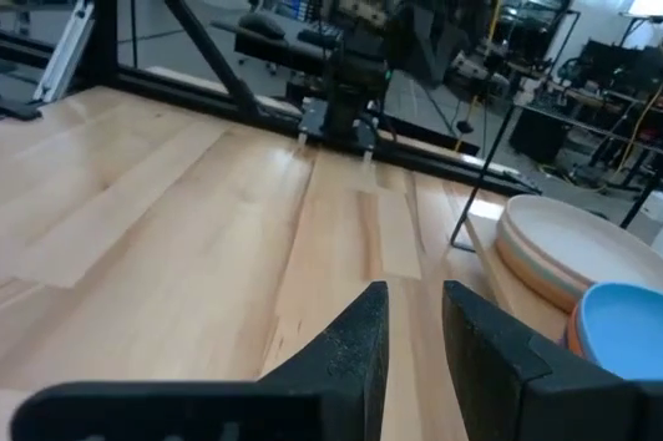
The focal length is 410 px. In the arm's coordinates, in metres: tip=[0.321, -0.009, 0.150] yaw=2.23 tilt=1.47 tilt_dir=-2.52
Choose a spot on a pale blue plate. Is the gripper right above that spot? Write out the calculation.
Pale blue plate: pixel (651, 338)
Where the gripper would land: below the picture
Error right in the picture: about 0.212 m
Error up in the picture: about 0.129 m
Picture right, in the arm's axes = (cos(yaw), sin(yaw)) = (cos(2.23), sin(2.23)) = (-0.612, 0.790)
Picture up, in the arm's axes = (-sin(yaw), cos(yaw)) = (-0.790, -0.612)
Move = error right * picture right + error up * picture up = 0.212 * (-0.612, 0.790) + 0.129 * (-0.790, -0.612) = (-0.232, 0.089) m
Target = tip + move = (0.321, -0.009) + (-0.232, 0.089) = (0.089, 0.080) m
Length of the move = sqrt((-0.232)^2 + 0.089^2) = 0.248 m
Lined up (within 0.02 m)? 0.248 >= 0.02, so no
